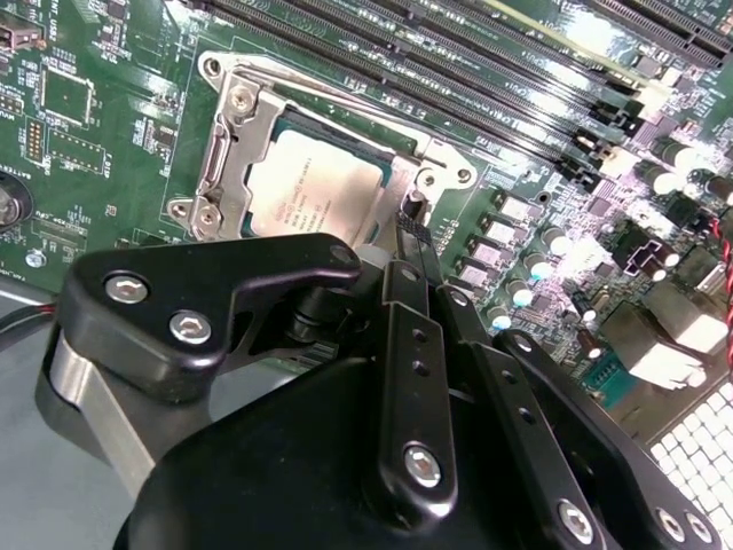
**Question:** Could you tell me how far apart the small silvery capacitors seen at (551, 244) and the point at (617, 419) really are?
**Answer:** roughly 9.3 cm

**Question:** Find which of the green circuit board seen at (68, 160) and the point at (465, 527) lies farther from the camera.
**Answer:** the green circuit board seen at (68, 160)

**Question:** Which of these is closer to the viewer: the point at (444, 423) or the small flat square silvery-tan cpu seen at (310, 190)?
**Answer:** the point at (444, 423)

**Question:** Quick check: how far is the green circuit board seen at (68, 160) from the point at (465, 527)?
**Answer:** roughly 17.9 cm

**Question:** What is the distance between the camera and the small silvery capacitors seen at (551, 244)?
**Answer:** roughly 17.0 cm

